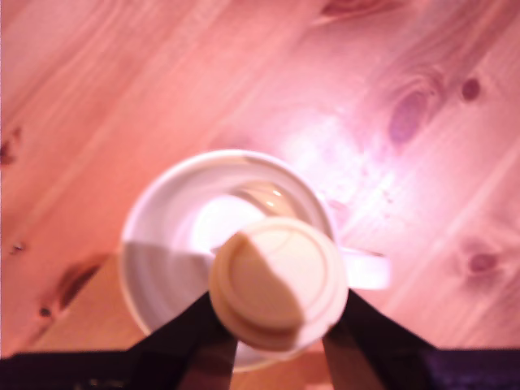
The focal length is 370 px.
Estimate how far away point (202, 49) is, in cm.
22.0
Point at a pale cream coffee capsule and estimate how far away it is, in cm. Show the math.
Pixel: (278, 280)
Edges: (217, 315), (339, 254)
Apparent span = √((339 − 217)² + (315 − 254)²) = 136 px
Real span ≈ 3.2 cm
Depth = focal length × real span / apparent span = 370 × 3.2 / 136 = 8.7 cm
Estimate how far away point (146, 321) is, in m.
0.135
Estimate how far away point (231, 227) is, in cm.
20.9
